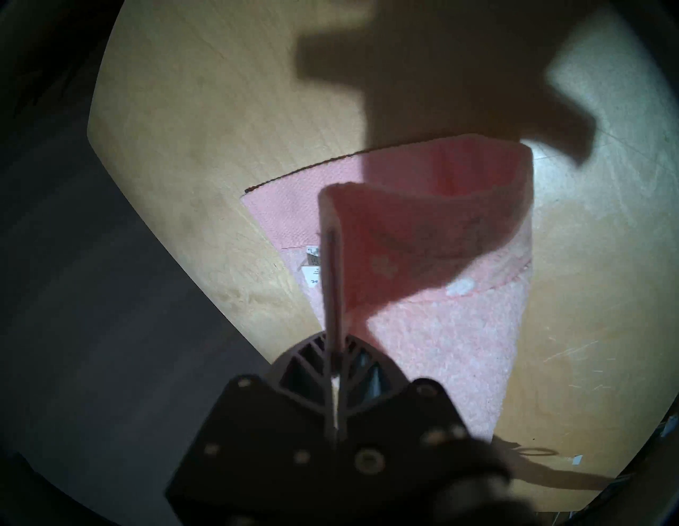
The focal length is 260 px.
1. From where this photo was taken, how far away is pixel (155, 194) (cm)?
Maybe 29.3 cm.
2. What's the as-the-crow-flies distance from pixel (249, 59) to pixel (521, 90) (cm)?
Close to 14.9 cm.
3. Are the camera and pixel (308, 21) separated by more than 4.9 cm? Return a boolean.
true
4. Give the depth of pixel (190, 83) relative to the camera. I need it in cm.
Somewhere near 16.9 cm.
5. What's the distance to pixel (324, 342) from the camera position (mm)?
I'd estimate 109 mm.
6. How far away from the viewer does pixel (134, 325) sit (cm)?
Somewhere near 72.2 cm.
